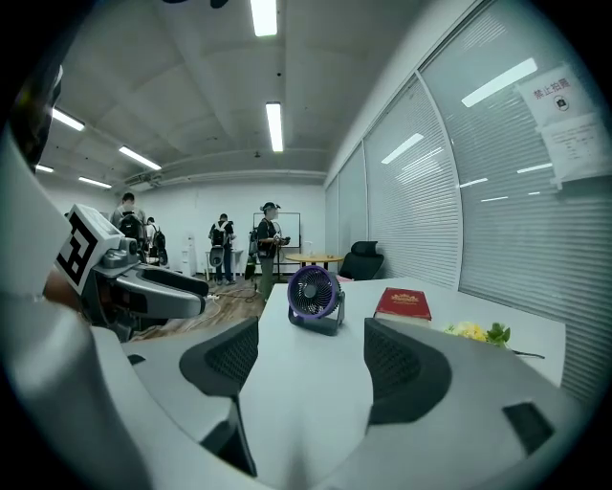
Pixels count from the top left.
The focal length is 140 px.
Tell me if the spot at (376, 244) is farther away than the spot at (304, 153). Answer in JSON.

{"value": false}

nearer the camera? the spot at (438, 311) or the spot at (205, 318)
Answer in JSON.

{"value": "spot at (438, 311)"}

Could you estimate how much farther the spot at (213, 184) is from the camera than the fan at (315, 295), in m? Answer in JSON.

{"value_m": 3.24}

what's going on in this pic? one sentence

A gripper points at a white table holding a small purple and black fan, a red book-like item and yellow flowers, with several people standing in the room behind.

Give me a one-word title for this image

Workspace

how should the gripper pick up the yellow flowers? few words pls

Gently, by the stem

